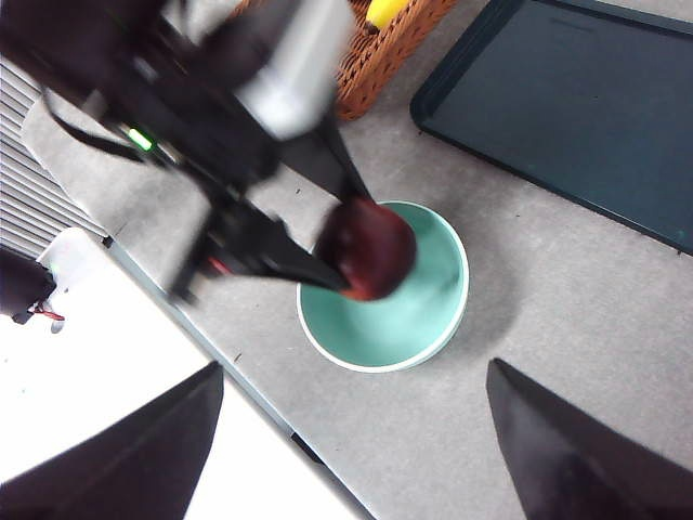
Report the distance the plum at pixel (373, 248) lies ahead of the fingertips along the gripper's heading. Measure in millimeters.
140
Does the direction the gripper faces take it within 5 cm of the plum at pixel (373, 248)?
Yep.
